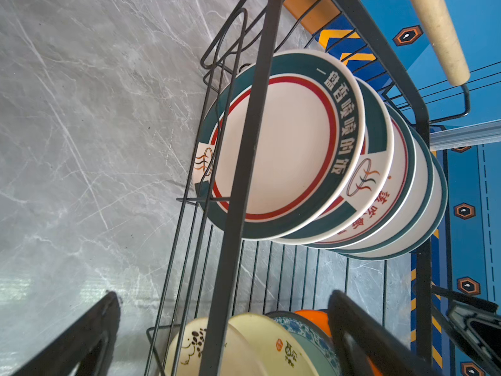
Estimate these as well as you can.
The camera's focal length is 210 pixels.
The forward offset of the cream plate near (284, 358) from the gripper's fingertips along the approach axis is 5.0 cm.
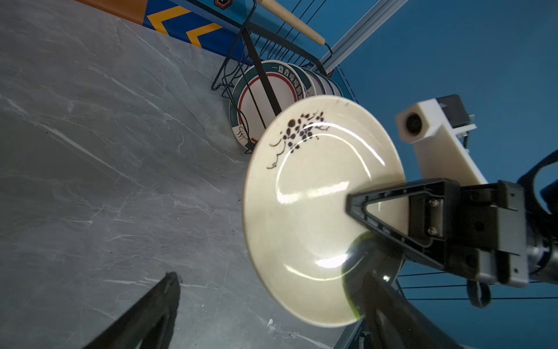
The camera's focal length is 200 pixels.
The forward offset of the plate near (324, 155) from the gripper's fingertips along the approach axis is 8.3 cm.
